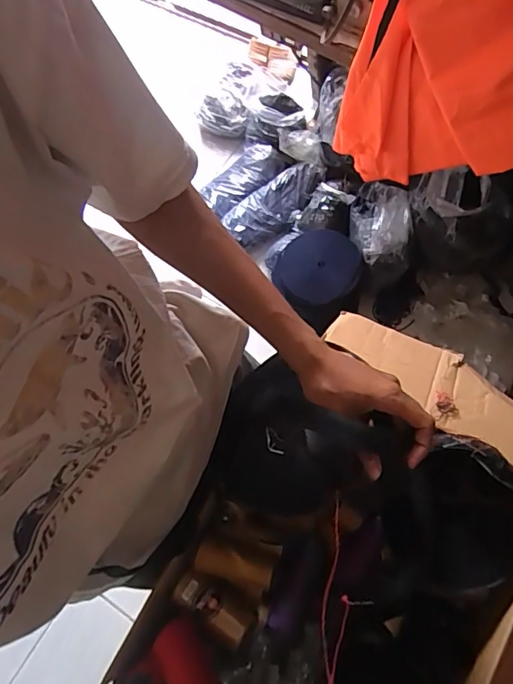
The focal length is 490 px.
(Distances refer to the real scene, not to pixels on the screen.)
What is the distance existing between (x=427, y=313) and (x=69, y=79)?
123.6cm

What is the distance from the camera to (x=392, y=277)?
4.209 feet

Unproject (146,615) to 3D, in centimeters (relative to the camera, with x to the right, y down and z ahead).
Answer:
(-12.8, 32.4, 67.4)

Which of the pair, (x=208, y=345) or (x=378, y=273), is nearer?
(x=208, y=345)

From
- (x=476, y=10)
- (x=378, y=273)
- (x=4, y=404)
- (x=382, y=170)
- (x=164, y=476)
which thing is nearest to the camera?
(x=4, y=404)

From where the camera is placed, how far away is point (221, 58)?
155.4cm

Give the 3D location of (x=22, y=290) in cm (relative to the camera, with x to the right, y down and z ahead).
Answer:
(-12.0, -2.9, 27.0)

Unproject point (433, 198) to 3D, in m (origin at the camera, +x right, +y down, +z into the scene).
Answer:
(0.410, -0.331, 1.061)

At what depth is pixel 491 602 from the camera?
0.599m

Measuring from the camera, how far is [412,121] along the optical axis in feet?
2.988

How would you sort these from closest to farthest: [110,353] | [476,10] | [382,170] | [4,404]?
[4,404]
[110,353]
[476,10]
[382,170]

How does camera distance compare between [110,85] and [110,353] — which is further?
[110,353]

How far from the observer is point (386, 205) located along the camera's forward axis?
4.366ft

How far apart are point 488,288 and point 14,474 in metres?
1.387

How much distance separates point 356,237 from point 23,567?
1.157 metres

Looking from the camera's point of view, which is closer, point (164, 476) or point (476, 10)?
point (164, 476)

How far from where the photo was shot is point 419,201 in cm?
124.6

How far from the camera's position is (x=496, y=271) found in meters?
1.284

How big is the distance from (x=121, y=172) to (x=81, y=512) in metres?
0.245

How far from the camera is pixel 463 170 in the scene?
3.501ft

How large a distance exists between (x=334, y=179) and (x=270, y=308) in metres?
1.138

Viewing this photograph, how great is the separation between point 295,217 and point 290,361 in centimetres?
110.9

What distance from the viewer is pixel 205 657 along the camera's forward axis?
2.113 ft
